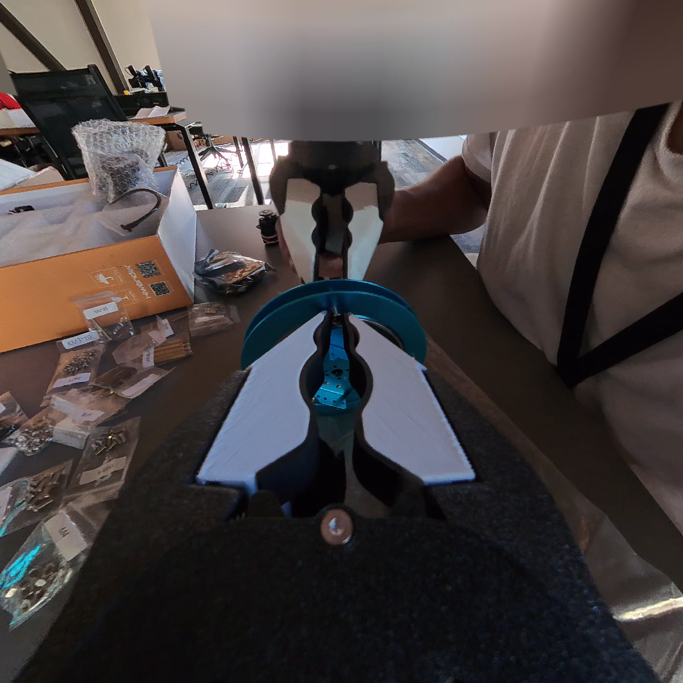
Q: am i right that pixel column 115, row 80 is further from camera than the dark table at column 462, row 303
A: Yes
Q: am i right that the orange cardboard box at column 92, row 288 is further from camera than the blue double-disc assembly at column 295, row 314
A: Yes
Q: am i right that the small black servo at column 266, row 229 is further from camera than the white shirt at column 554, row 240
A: Yes
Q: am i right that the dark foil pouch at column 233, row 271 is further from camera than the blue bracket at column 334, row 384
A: Yes
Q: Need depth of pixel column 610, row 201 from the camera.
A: I'd estimate 179 mm.
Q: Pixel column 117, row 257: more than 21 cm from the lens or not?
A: Yes
